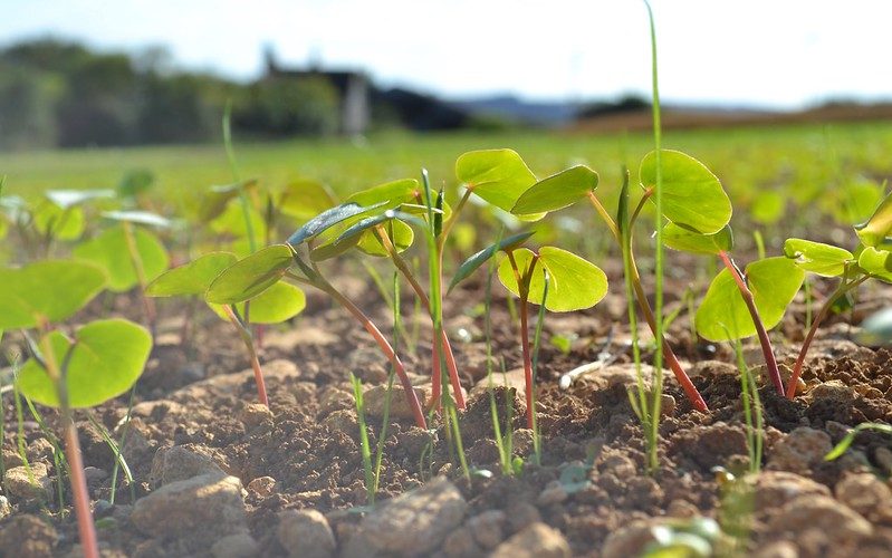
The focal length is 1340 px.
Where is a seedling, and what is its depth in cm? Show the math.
Pixel: (391, 246)
Opposite edges: (371, 190), (462, 406)
Apparent span = sqrt((462 - 371)**2 + (406 - 190)**2) = 234 px
Physical span ~ 5.3 cm
Depth = focal length * physical span / apparent span = 1340 * 5.3 / 234 = 30.4 cm
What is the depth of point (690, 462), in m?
0.27
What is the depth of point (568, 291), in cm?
31.8
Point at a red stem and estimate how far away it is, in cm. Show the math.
Pixel: (649, 315)
Opposite edges: (591, 192), (700, 411)
Apparent span = sqrt((700 - 591)**2 + (411 - 192)**2) = 245 px
Physical span ~ 5.5 cm
Depth = focal length * physical span / apparent span = 1340 * 5.5 / 245 = 30.1 cm
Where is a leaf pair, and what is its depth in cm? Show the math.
Pixel: (238, 284)
Opposite edges: (149, 285), (303, 291)
Apparent span = sqrt((303 - 149)**2 + (291 - 285)**2) = 154 px
Physical span ~ 3.5 cm
Depth = focal length * physical span / apparent span = 1340 * 3.5 / 154 = 30.5 cm
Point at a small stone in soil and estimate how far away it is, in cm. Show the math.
Pixel: (193, 509)
Opposite edges: (131, 517), (243, 502)
Apparent span = sqrt((243 - 131)**2 + (517 - 502)**2) = 113 px
Physical span ~ 2.3 cm
Depth = focal length * physical span / apparent span = 1340 * 2.3 / 113 = 27.3 cm
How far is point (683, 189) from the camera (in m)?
0.29
